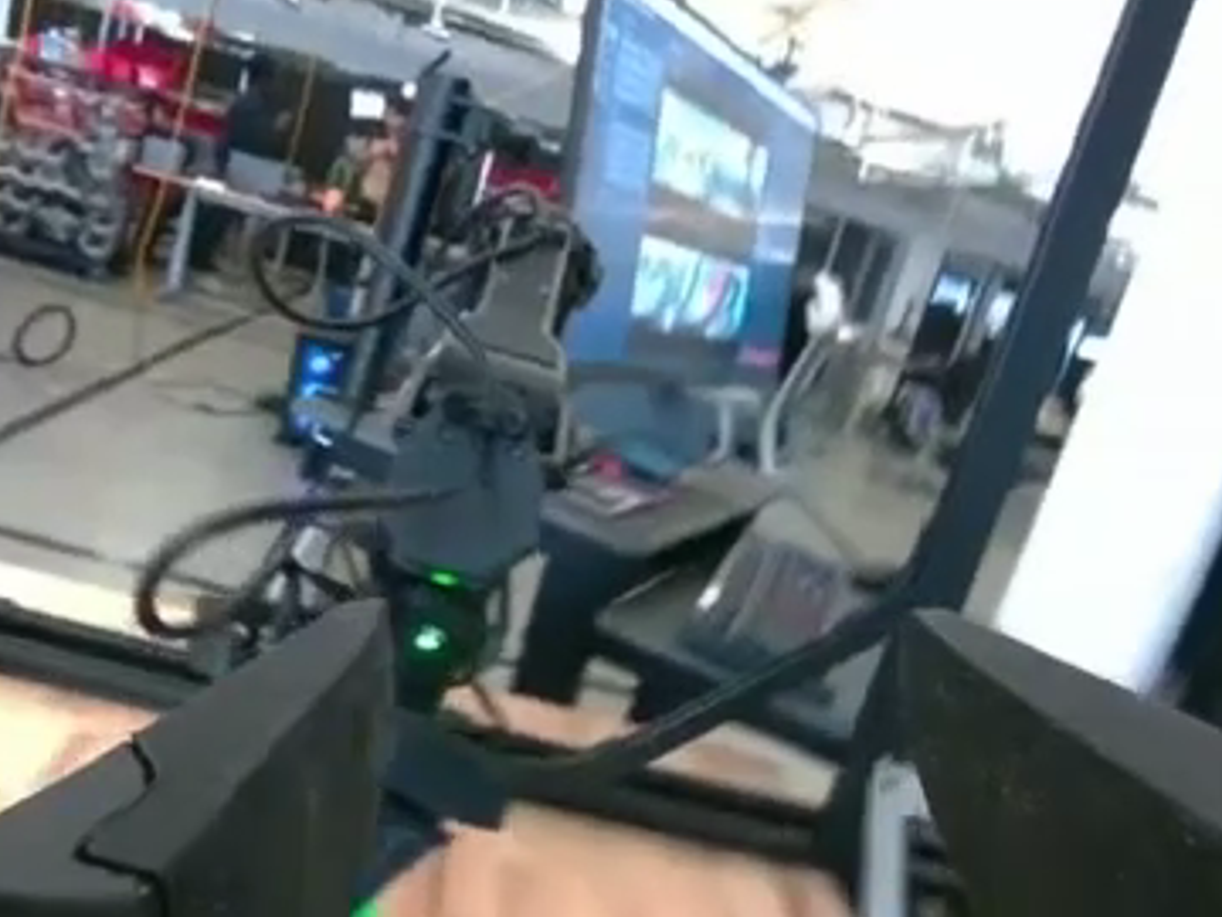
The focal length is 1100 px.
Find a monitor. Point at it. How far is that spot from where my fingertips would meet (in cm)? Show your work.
Where the fingertips would meet: pixel (650, 650), depth ~ 11.0 cm
Monitor: pixel (694, 137), depth ~ 124.0 cm
Forward = object depth - fingertip depth = 124.0 - 11.0 = 113.0 cm
Right of the fingertips ~ 15.4 cm
Down from the fingertips ~ -38.1 cm
Total distance = sqrt(forward**2 + right**2 + down**2) = sqrt(113.0**2 + 15.4**2 + (-38.1)**2) = 120.2 cm
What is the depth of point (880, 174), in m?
4.70
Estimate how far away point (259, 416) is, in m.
4.26
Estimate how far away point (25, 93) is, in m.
4.73
